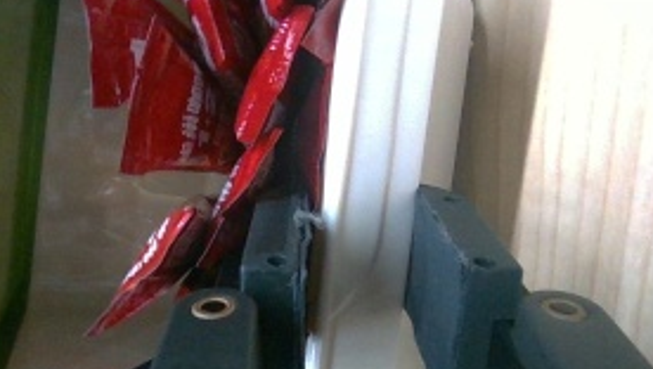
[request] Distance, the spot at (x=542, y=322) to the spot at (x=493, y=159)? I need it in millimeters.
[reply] Straight line: 85 millimeters.
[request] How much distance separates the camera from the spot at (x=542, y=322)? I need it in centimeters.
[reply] 6.6 centimeters or so.
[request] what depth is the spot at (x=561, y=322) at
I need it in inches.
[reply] It's about 2.6 inches away.
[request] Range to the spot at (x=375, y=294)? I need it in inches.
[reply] Close to 3.5 inches.
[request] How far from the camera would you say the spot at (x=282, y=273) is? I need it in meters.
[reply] It's 0.074 meters away.
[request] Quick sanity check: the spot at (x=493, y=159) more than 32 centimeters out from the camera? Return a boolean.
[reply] False
